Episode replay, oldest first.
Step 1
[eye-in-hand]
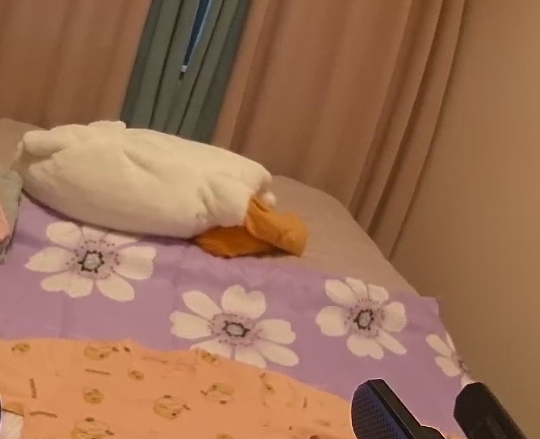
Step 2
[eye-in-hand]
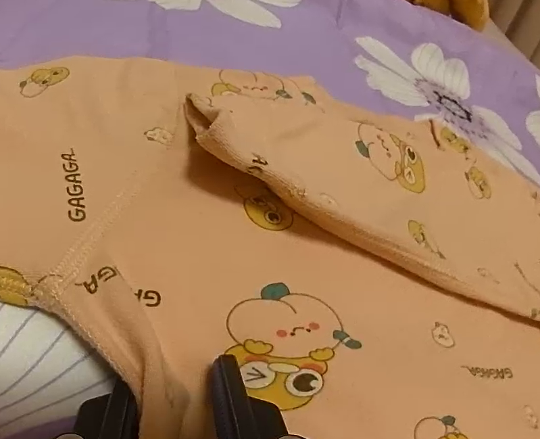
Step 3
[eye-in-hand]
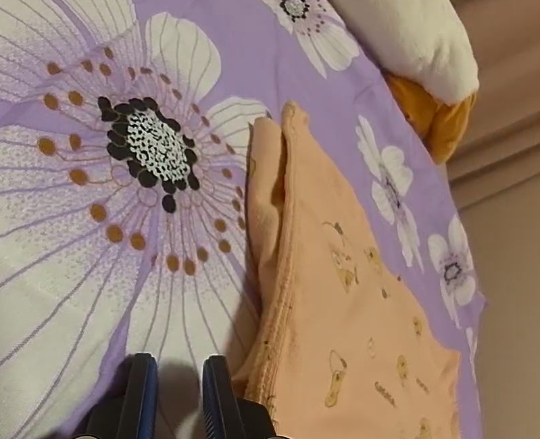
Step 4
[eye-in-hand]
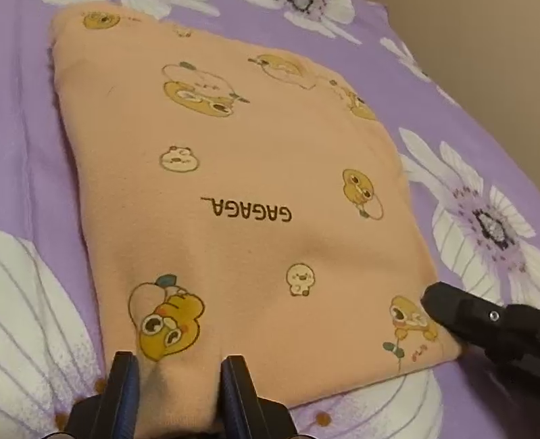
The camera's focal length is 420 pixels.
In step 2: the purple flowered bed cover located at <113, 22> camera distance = 0.3 m.
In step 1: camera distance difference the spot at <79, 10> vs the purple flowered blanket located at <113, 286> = 0.6 m.
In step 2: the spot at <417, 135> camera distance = 0.3 m.
